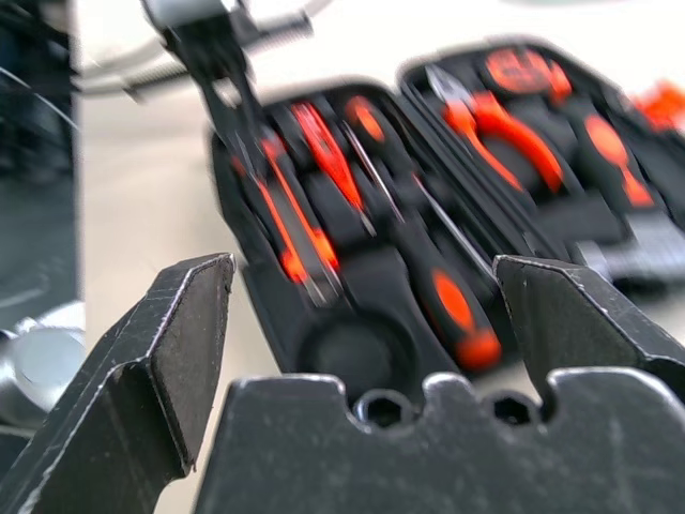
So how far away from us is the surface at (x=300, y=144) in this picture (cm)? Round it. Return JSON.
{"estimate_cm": 30}
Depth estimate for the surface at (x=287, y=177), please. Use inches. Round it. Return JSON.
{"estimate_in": 11}
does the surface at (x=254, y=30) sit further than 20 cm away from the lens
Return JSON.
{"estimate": true}
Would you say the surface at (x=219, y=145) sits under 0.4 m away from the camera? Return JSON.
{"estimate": true}
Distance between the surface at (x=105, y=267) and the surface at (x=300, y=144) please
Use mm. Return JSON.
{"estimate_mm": 152}
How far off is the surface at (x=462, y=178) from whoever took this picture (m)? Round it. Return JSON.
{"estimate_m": 0.26}
